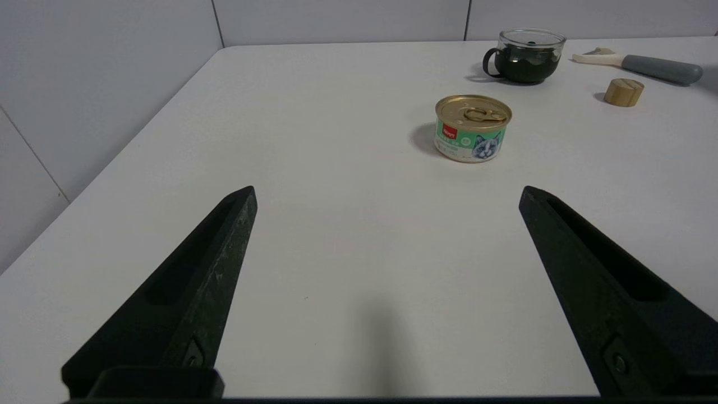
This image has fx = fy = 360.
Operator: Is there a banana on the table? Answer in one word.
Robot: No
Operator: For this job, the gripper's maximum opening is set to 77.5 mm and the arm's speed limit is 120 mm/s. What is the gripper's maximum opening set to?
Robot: 77.5 mm
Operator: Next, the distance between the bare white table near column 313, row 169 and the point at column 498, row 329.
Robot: approx. 202 mm
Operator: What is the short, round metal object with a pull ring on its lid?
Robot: It is a small tin can of food.
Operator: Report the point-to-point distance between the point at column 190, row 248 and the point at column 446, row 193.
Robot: approx. 242 mm
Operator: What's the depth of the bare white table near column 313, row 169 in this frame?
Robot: approx. 332 mm
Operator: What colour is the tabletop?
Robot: The tabletop is white.
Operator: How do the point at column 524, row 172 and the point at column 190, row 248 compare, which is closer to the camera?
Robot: the point at column 190, row 248
